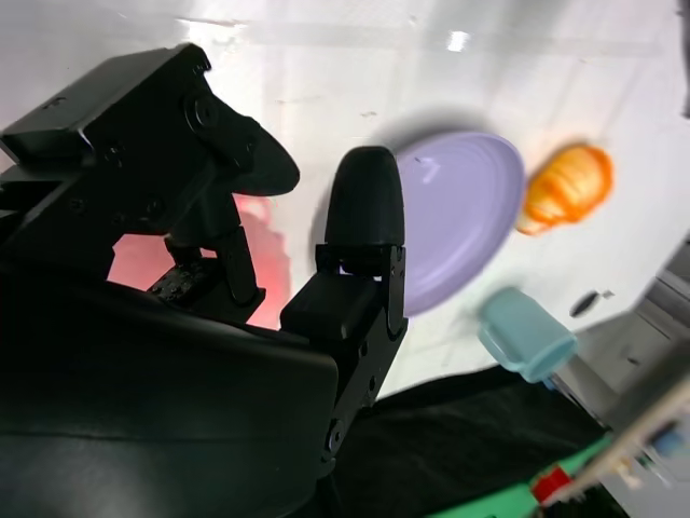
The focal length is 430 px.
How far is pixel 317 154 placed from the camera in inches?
11.60

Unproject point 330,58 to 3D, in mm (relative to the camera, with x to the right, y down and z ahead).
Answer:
(-11, -123, 256)

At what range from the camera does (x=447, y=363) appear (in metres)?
0.607

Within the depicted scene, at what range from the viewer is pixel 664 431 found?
205.1cm

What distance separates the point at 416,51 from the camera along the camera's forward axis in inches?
10.99

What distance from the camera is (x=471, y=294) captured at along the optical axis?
0.513m

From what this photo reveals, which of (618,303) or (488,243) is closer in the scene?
(488,243)

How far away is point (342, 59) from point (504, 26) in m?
0.127

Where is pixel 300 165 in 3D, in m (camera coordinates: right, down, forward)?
(-0.033, -0.067, 0.294)

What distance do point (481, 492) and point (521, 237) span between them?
0.665 meters

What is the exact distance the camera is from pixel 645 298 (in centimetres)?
196.9

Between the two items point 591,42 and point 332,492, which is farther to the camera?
point 332,492

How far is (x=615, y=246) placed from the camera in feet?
2.013

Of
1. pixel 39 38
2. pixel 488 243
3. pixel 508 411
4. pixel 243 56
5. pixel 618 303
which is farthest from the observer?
pixel 508 411

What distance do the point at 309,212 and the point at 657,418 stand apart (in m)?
2.231

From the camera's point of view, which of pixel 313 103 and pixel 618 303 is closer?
pixel 313 103

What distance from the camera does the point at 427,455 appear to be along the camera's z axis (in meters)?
0.921

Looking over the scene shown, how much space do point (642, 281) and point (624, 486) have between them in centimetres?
211.7

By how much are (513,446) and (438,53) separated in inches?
37.82

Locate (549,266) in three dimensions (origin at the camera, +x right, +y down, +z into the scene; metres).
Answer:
(0.266, 0.005, 0.559)

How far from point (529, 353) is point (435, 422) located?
56.7 cm

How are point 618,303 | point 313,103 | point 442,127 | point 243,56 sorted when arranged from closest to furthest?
point 243,56
point 313,103
point 442,127
point 618,303

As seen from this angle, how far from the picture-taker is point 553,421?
1.066 m
